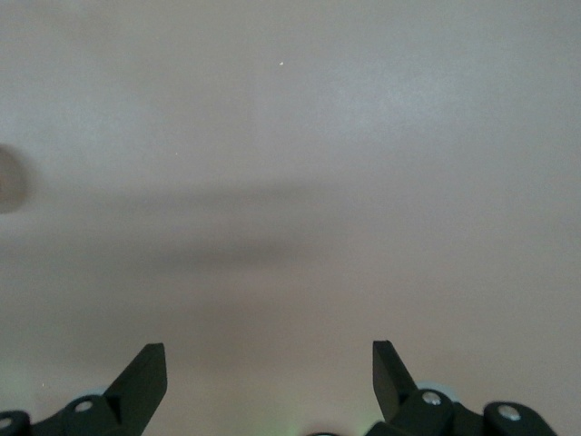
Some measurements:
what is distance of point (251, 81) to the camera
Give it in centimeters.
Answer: 55.5
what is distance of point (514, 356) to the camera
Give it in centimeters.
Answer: 60.9
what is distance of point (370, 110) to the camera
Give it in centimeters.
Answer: 54.6
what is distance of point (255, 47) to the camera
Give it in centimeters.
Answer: 54.4
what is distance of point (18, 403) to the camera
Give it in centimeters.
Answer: 73.8
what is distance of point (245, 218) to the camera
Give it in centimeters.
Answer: 60.4
